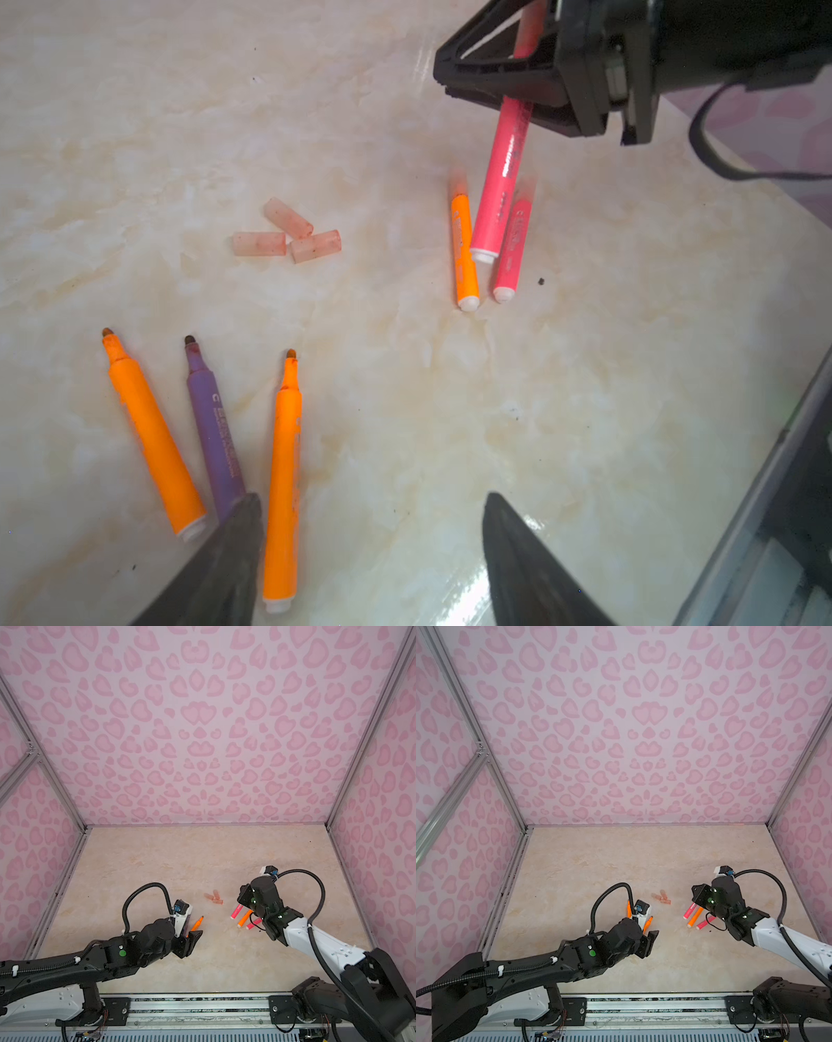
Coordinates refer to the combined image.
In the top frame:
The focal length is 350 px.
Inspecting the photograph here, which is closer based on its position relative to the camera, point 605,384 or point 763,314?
point 605,384

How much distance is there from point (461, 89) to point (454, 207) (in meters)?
0.101

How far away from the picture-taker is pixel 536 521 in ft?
0.720

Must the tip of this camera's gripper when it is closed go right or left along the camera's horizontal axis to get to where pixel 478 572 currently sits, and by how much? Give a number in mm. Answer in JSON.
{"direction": "right", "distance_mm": 47}

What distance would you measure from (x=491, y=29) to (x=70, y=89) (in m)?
0.342

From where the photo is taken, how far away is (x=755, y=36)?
13.4cm

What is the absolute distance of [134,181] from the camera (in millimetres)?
240

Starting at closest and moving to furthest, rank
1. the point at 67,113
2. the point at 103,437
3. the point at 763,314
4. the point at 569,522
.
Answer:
1. the point at 103,437
2. the point at 569,522
3. the point at 67,113
4. the point at 763,314

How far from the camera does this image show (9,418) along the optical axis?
0.525 feet

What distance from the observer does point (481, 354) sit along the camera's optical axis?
0.258 m

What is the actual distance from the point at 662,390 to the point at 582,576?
144mm

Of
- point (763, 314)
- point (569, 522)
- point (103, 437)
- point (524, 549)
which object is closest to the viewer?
point (524, 549)

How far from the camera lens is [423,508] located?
203 mm

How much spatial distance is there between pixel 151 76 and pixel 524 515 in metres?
0.444

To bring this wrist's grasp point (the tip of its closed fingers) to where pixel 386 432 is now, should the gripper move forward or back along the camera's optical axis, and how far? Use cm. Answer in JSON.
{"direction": "forward", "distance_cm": 12.2}

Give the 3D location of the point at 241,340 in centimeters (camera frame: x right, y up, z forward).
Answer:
(-11.4, -1.6, 21.3)

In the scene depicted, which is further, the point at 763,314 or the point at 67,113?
the point at 763,314

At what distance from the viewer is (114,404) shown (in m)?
0.178

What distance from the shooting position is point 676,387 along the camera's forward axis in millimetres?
294

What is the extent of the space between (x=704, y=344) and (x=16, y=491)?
1.540ft

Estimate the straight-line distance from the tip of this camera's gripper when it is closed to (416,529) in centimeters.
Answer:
12.2

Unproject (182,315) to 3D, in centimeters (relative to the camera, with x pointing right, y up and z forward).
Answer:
(-15.2, -0.2, 20.8)

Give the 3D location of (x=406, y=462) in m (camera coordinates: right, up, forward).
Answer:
(-0.008, -0.084, 0.211)

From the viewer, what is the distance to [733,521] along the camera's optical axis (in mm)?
258

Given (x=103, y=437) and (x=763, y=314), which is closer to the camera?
(x=103, y=437)

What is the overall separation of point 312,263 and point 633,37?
0.201 metres

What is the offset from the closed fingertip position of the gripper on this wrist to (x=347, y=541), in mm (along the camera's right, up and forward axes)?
(-24, -63, 91)
